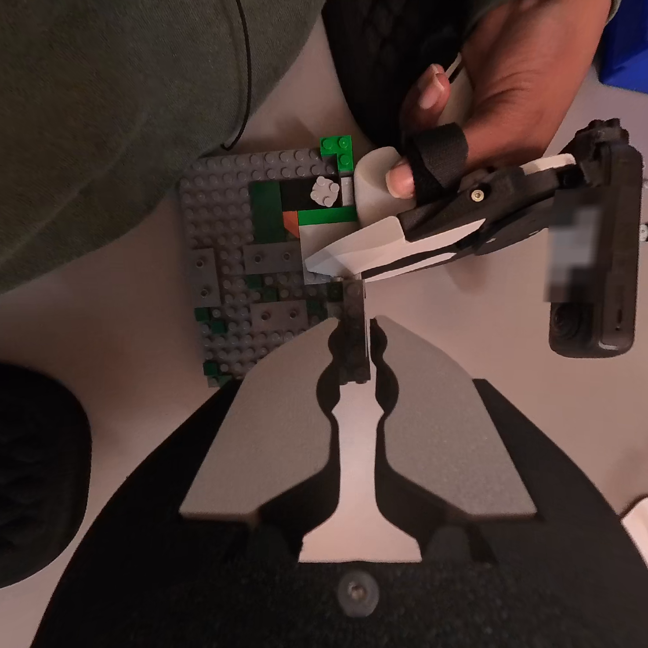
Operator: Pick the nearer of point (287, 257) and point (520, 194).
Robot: Point (520, 194).
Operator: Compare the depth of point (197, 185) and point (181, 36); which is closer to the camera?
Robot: Point (181, 36).
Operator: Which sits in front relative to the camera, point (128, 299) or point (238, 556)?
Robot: Point (238, 556).
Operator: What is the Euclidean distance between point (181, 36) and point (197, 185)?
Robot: About 6.9 centimeters.
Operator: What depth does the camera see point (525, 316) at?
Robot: About 28.0 centimeters.
